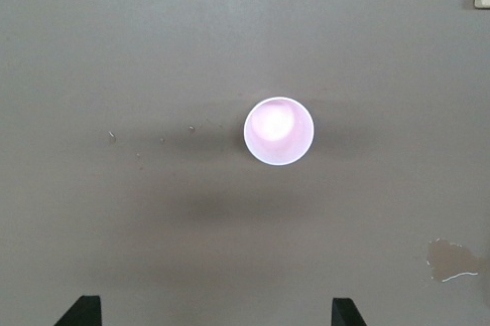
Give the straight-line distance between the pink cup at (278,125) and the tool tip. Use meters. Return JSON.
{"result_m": 0.348}
